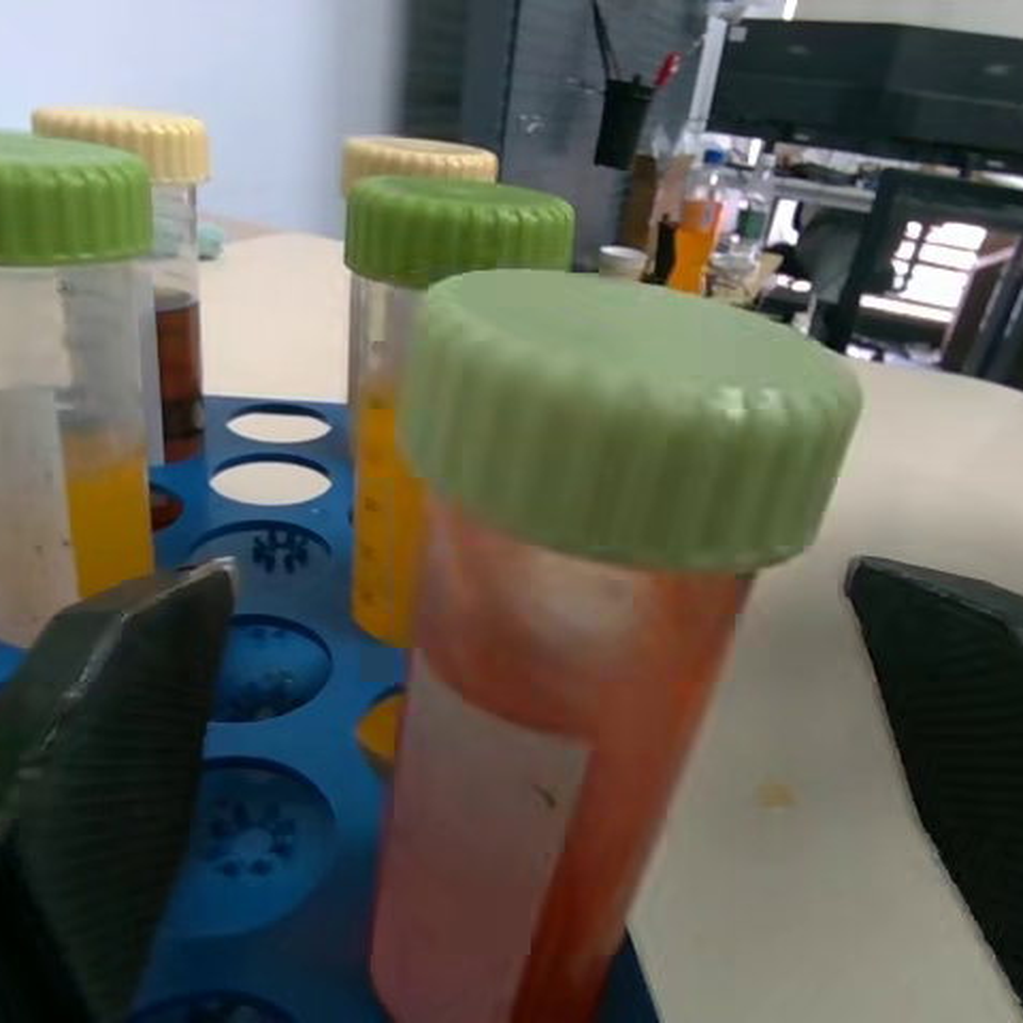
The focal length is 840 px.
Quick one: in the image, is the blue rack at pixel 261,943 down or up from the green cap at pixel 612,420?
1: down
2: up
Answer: 1: down
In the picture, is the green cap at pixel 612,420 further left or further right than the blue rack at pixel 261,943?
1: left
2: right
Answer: 2: right
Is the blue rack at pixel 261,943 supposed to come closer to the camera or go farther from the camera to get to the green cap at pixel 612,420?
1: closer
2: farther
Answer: 1: closer
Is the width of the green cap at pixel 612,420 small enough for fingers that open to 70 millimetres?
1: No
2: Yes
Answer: 2: Yes
